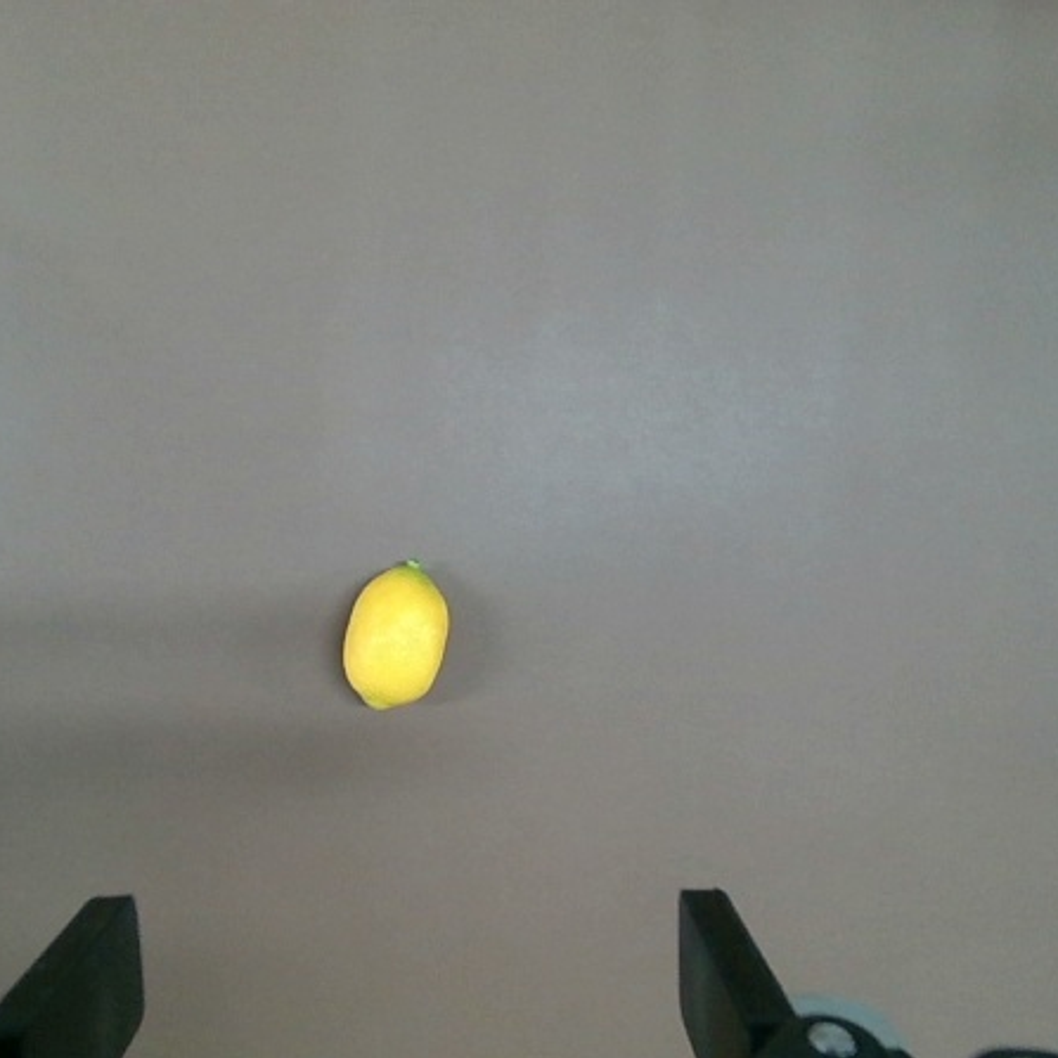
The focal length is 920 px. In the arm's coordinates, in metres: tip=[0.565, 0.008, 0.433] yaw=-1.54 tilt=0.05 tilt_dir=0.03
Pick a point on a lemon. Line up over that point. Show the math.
Lemon: pixel (401, 621)
Going straight down, the gripper lands at: (448, 630)
Offset right in the image ≈ -0.028 m
Offset up in the image ≈ 0.008 m
Image right, in the arm's axes = (cos(yaw), sin(yaw)) = (cos(-1.54), sin(-1.54)) = (0.031, -1.000)
Image up, in the arm's axes = (-sin(yaw), cos(yaw)) = (1.000, 0.031)
Move = offset right * image right + offset up * image up = -0.028 * (0.031, -1.000) + 0.008 * (1.000, 0.031) = (0.007, 0.028) m
Goal = tip + move = (0.565, 0.008) + (0.007, 0.028) = (0.572, 0.036) m
Length of the move = sqrt(0.007^2 + 0.028^2) = 0.029 m
Lined up before the move (within 0.02 m)? 0.029 >= 0.02, so no
